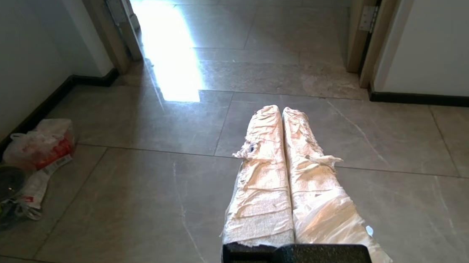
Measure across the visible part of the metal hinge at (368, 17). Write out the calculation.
True size: about 9.3 cm
Edges: (365, 30), (371, 6)
Size in pixels = sqrt((371 - 365)^2 + (30 - 6)^2) = 25 px
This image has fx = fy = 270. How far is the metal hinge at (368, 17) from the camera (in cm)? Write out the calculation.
Distance from the camera = focal length * true size / size in pixels = 270 * 9.3 / 25 = 100.4 cm
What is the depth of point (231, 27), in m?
1.683
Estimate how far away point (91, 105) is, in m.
1.184
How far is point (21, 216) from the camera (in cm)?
82.2
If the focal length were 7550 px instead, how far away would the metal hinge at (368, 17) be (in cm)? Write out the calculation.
Distance from the camera = focal length * true size / size in pixels = 7550 * 9.3 / 25 = 2808.6 cm
